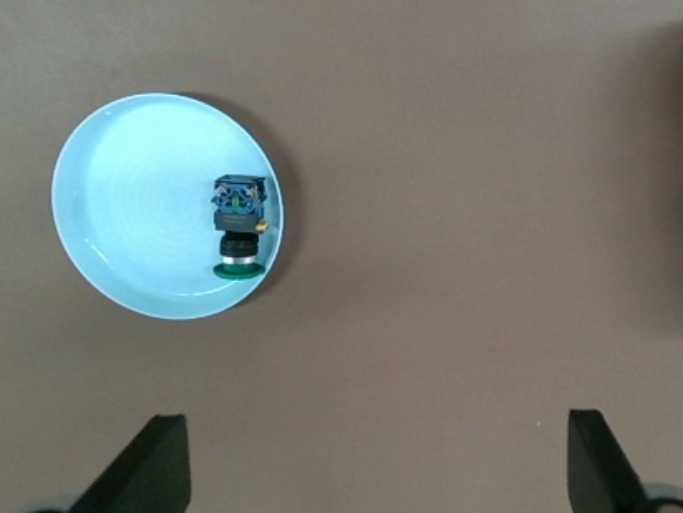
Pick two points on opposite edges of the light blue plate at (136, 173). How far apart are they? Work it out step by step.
Real size ≈ 18.5 cm
Edge pixels: (83, 122), (251, 289)
Size in pixels = √((251 − 83)² + (289 − 122)²) = 237 px
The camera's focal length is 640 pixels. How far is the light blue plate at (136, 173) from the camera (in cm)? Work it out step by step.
Depth = focal length × real size ÷ size in pixels = 640 × 18.5 ÷ 237 = 50.0 cm
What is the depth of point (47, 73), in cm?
50.7
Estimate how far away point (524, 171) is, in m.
0.510
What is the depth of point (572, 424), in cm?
14.4
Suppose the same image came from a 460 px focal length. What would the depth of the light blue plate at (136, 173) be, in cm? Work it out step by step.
Depth = focal length × real size ÷ size in pixels = 460 × 18.5 ÷ 237 = 35.9 cm
